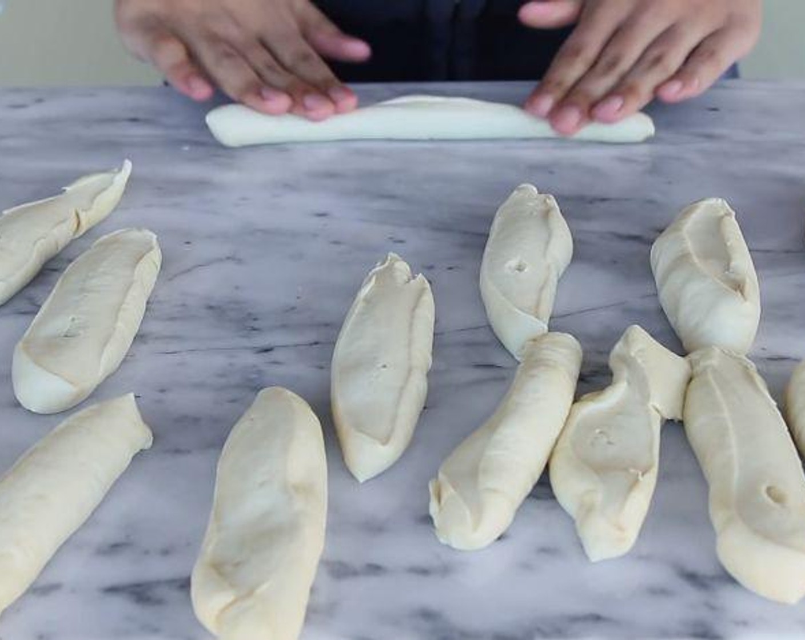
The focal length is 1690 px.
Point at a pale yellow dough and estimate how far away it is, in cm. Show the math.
Position in the image: (618, 444)
Edges: (588, 555), (650, 336)
Apparent span = √((650 - 588)² + (555 - 336)²) = 228 px
True span ≈ 9.3 cm
Distance from the camera = focal length × true span / apparent span = 1690 × 9.3 / 228 = 68.9 cm
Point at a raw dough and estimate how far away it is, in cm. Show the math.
Position in the image: (410, 125)
Edges: (207, 122), (651, 125)
Apparent span = √((651 - 207)² + (125 - 122)²) = 444 px
True span ≈ 23.1 cm
Distance from the camera = focal length × true span / apparent span = 1690 × 23.1 / 444 = 87.9 cm
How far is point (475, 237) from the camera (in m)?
0.82
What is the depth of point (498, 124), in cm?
87.8
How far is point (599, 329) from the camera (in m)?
0.76
